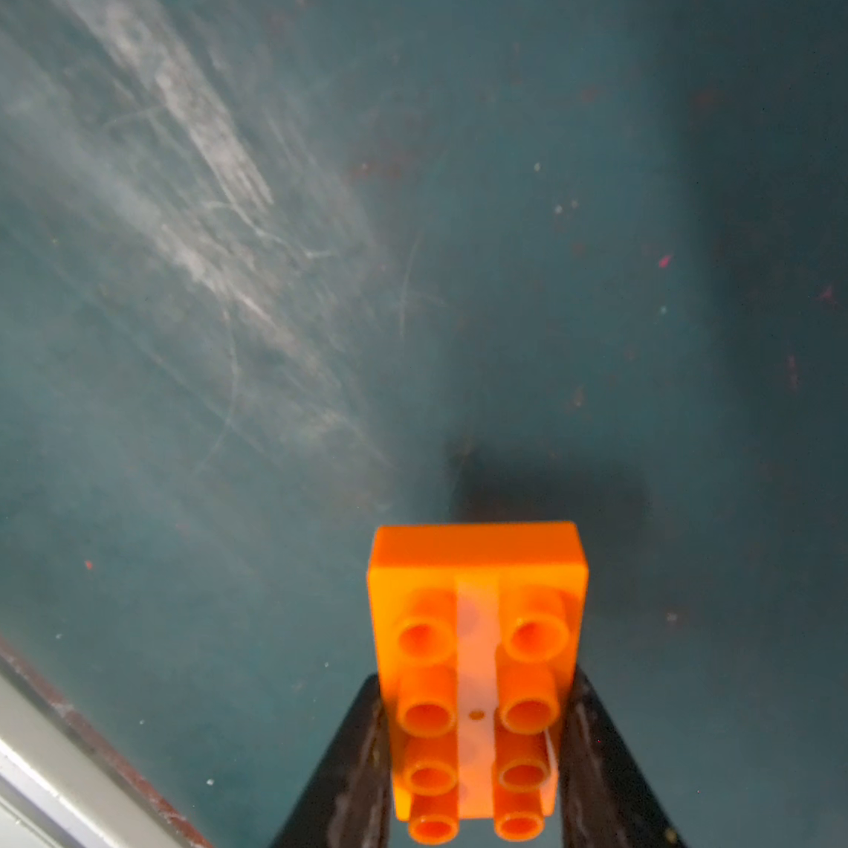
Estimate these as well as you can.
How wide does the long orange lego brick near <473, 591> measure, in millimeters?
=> ~30 mm.
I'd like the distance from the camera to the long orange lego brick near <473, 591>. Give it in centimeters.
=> ~7.5 cm.
